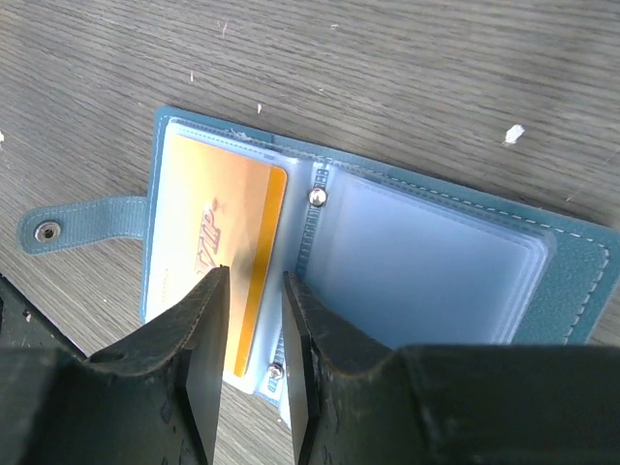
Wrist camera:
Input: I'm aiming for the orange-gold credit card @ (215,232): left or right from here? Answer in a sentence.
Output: To bring the tool in line with the orange-gold credit card @ (215,232), nudge it left.
